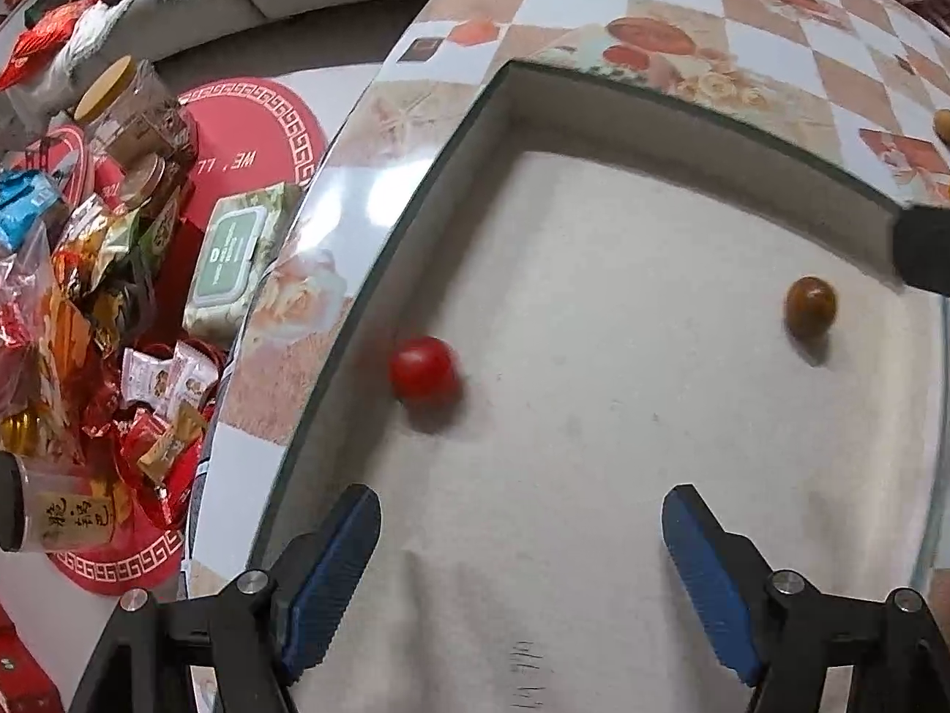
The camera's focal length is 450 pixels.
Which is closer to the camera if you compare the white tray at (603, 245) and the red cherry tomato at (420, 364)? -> The red cherry tomato.
